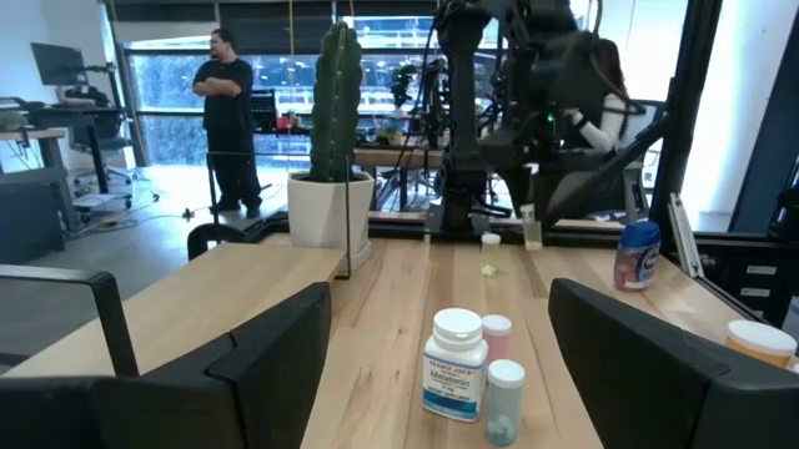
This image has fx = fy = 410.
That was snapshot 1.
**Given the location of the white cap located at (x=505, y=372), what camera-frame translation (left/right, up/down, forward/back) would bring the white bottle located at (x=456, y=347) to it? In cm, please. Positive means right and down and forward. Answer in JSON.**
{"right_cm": 4, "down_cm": 1, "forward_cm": -1}

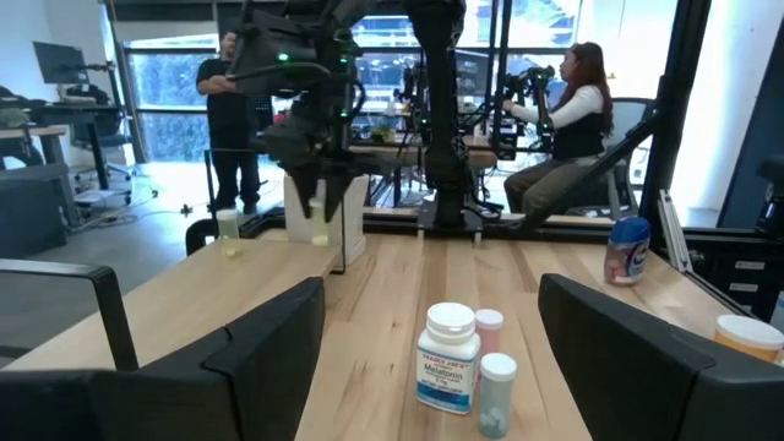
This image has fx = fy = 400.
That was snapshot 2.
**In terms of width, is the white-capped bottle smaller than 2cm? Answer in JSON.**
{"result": false}

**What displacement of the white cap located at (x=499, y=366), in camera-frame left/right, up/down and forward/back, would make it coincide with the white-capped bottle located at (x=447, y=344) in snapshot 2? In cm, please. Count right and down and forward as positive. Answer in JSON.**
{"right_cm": -4, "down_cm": -1, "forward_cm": 2}

